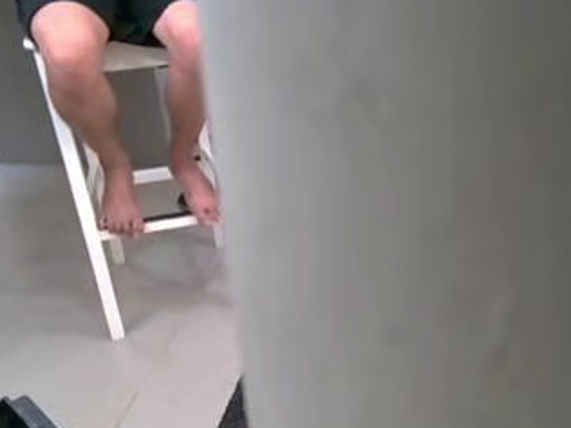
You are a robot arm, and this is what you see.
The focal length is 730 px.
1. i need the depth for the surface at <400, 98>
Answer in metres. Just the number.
0.051
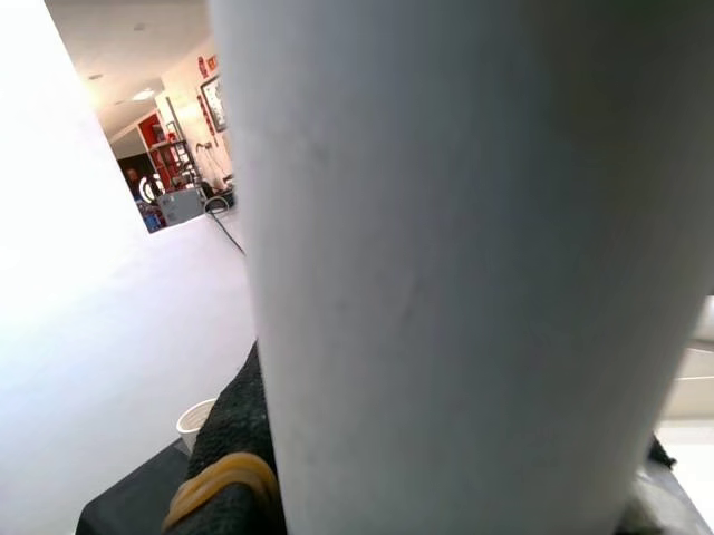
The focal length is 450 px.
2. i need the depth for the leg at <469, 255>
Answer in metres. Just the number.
0.048
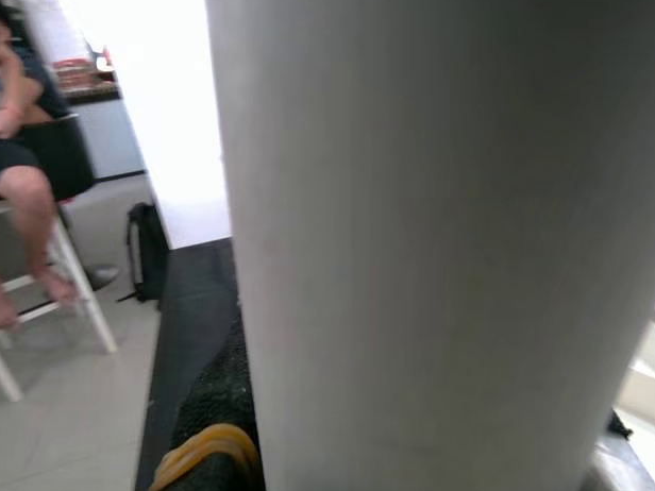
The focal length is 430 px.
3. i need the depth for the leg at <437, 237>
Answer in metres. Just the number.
0.044
